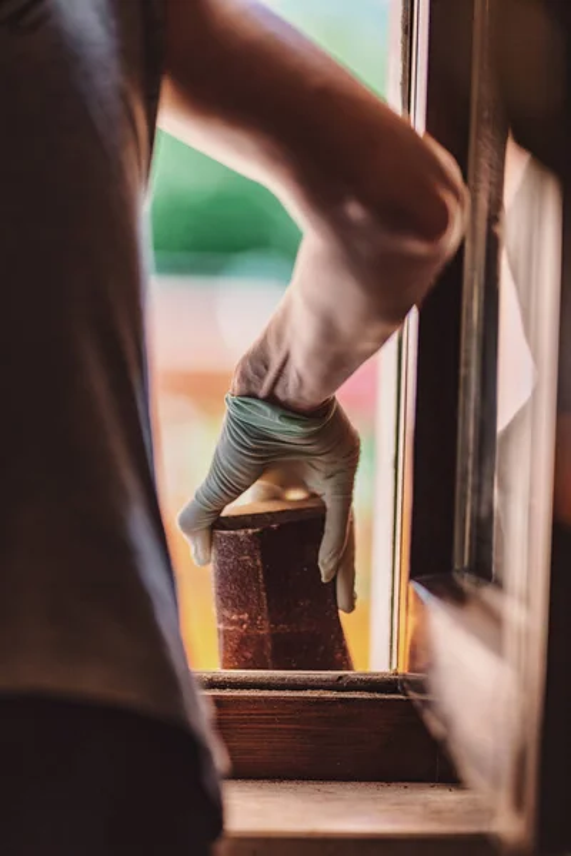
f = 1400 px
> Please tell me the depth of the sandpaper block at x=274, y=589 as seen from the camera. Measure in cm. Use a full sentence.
The camera is separated from the sandpaper block at x=274, y=589 by 97.1 centimeters.
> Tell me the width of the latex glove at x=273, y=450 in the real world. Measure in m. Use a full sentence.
The latex glove at x=273, y=450 measures 0.107 meters across.
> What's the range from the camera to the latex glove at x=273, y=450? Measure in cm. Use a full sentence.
The latex glove at x=273, y=450 sits 92.9 centimeters from the camera.
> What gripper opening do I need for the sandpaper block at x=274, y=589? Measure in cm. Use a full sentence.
A gripper closing on the sandpaper block at x=274, y=589 needs an opening of about 8.2 centimeters.
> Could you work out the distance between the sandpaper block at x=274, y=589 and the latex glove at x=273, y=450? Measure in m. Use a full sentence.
As the crow flies, the sandpaper block at x=274, y=589 to the latex glove at x=273, y=450 is 0.106 meters.
